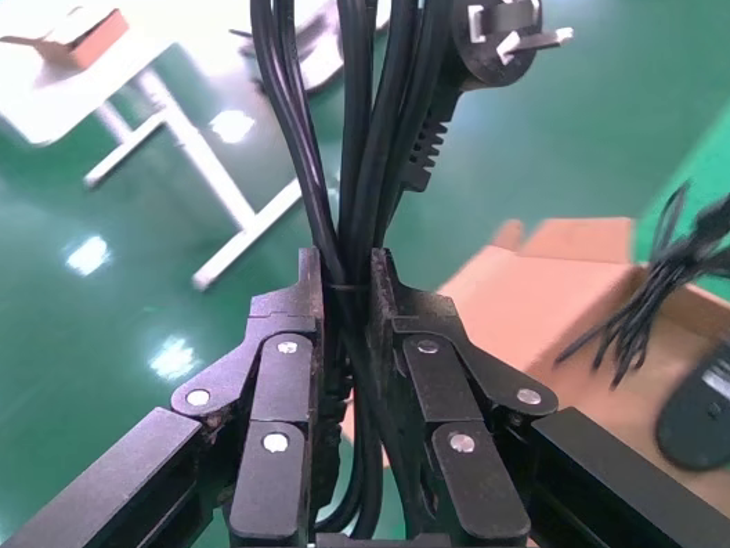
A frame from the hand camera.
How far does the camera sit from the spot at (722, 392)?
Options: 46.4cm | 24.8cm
46.4cm

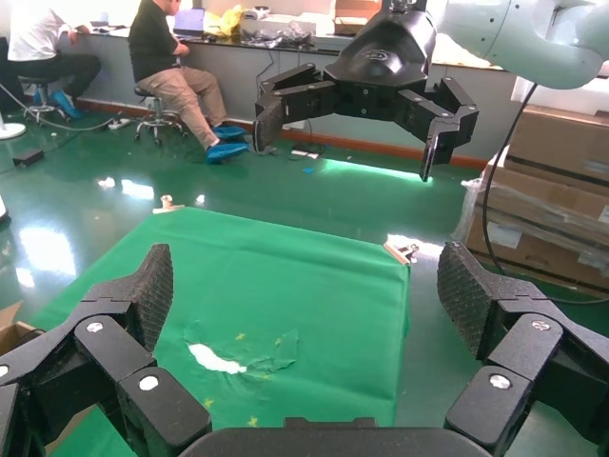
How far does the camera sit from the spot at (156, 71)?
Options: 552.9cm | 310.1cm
310.1cm

